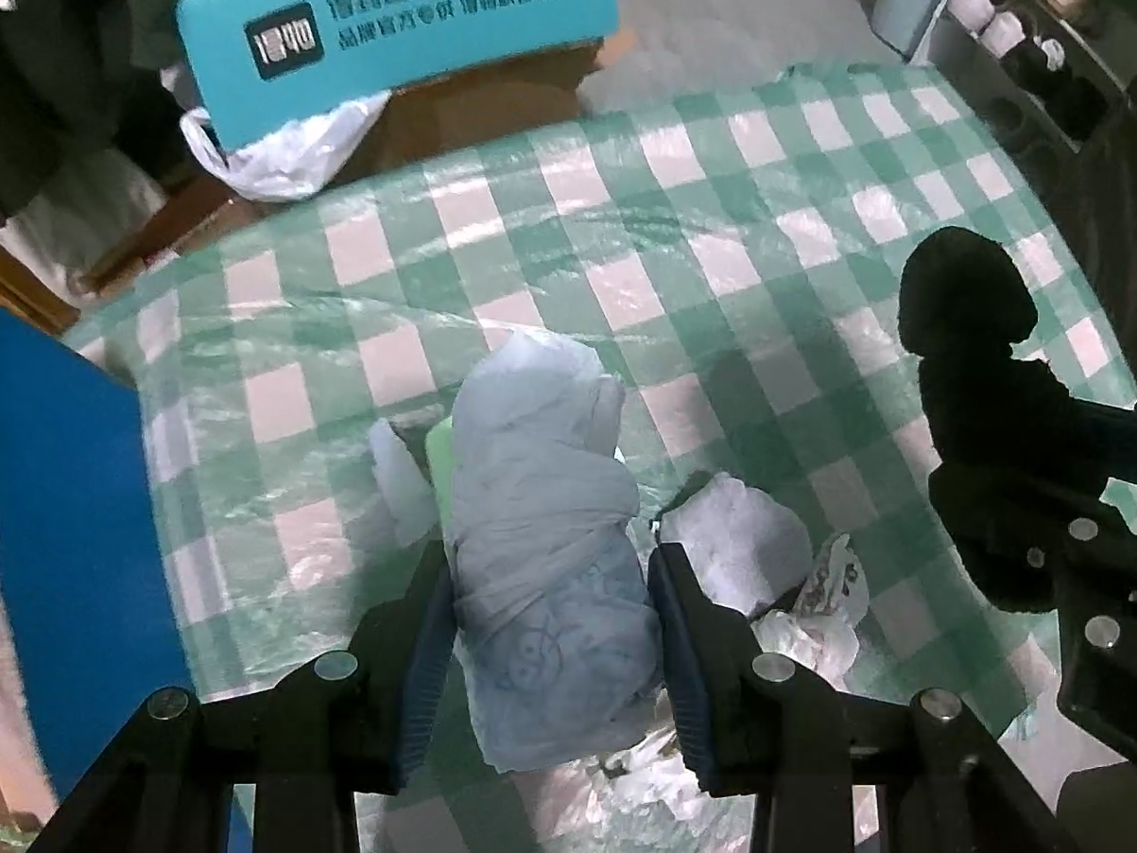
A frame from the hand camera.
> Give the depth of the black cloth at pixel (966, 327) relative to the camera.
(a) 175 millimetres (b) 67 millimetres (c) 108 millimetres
c
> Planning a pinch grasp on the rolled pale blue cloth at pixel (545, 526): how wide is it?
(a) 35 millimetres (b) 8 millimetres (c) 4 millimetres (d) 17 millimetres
a
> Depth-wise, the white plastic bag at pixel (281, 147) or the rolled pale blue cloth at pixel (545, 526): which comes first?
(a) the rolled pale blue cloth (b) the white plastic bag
a
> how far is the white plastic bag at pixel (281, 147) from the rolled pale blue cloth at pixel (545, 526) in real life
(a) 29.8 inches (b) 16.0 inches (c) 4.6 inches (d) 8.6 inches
b
